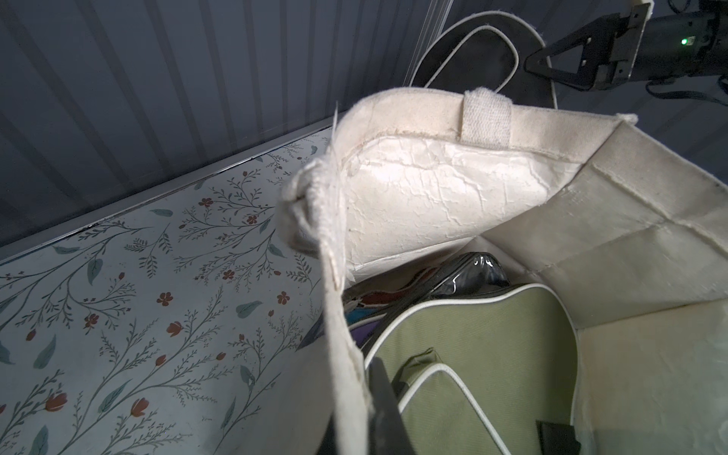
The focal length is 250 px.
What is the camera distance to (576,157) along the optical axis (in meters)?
0.165

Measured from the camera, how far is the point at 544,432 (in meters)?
0.204

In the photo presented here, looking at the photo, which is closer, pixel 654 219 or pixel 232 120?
pixel 654 219

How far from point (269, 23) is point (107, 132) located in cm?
25.4

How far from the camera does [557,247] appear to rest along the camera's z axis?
0.740 feet

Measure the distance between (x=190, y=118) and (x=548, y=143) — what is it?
44.8 centimetres

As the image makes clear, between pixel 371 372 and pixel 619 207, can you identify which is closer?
pixel 371 372

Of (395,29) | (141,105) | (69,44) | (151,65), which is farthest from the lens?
(395,29)

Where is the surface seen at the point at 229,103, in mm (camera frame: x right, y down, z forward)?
(-214, -185, 408)

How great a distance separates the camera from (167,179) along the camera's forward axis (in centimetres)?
41.9

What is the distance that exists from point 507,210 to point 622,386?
0.175 m

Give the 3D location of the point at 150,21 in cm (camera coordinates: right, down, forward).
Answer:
(-23.7, -21.4, 28.3)

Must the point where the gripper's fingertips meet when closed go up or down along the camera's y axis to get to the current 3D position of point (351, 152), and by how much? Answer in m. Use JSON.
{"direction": "up", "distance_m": 0.087}

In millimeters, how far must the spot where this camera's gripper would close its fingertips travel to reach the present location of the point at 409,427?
94

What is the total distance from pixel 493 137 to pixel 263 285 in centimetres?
32.5

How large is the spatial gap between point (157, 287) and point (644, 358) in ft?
1.655

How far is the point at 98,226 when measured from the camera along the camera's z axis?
0.348 m

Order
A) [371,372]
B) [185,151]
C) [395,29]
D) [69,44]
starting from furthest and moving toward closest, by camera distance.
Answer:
[395,29], [185,151], [69,44], [371,372]

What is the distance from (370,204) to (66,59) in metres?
0.356

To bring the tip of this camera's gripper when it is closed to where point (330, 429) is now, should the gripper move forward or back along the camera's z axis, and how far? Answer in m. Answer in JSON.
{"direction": "back", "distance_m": 0.031}

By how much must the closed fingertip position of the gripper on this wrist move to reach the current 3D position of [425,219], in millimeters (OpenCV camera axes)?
(44, -55, 85)

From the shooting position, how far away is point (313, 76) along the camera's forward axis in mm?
490

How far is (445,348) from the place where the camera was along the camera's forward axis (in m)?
0.188

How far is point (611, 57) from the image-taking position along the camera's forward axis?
0.901 feet

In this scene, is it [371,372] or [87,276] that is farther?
[87,276]

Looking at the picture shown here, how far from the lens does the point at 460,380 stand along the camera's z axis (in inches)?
7.19

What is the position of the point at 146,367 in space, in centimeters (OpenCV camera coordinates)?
(-24.2, 14.7, 28.3)
